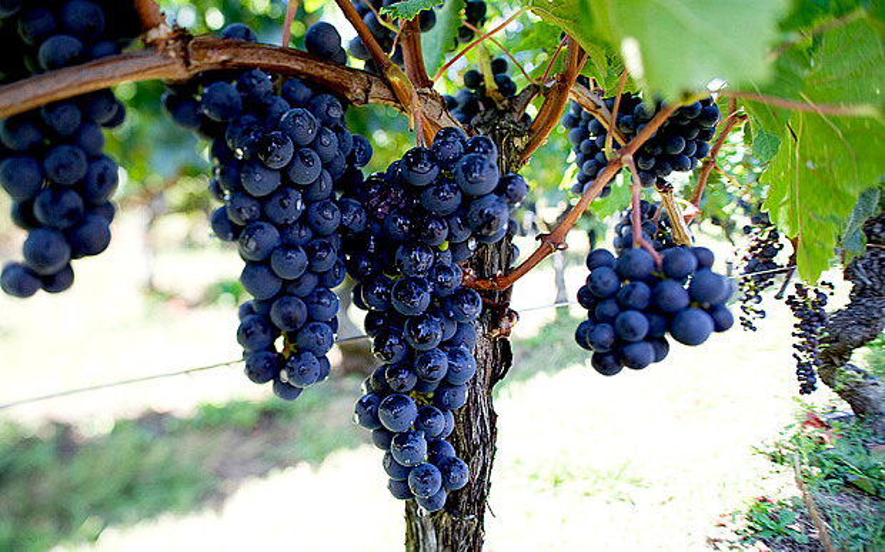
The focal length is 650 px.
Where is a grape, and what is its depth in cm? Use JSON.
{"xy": [424, 288], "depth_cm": 32.1}
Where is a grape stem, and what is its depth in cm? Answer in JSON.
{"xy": [574, 213], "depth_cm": 33.7}
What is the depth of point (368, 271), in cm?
33.9
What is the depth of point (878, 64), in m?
0.318
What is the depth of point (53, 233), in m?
0.254
